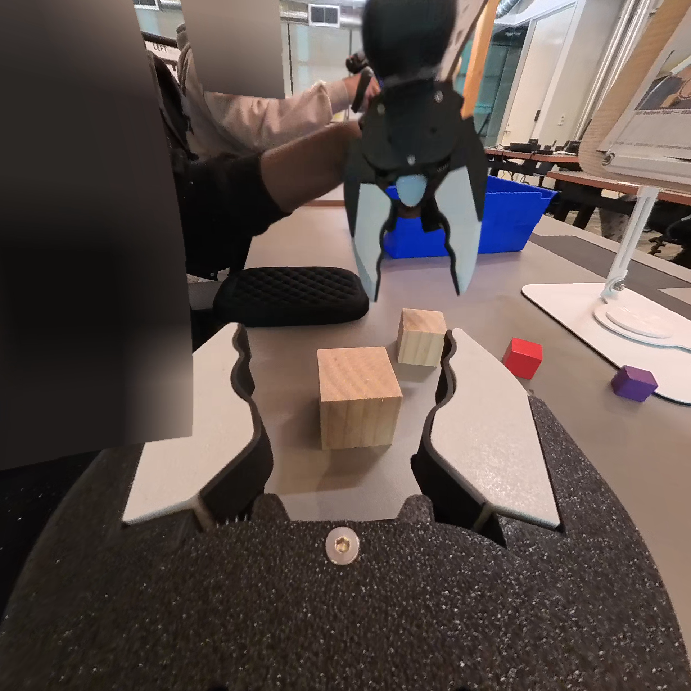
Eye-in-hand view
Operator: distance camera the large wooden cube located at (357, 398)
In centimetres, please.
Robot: The depth is 17.3 centimetres.
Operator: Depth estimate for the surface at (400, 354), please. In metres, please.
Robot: I'd say 0.275 metres.
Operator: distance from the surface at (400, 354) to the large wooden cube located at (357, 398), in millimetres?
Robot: Close to 114 millimetres.
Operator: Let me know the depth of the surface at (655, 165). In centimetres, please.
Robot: Around 27.3 centimetres.
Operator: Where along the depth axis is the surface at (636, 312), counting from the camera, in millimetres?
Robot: That's 352 millimetres.
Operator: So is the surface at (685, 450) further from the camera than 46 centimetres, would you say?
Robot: no
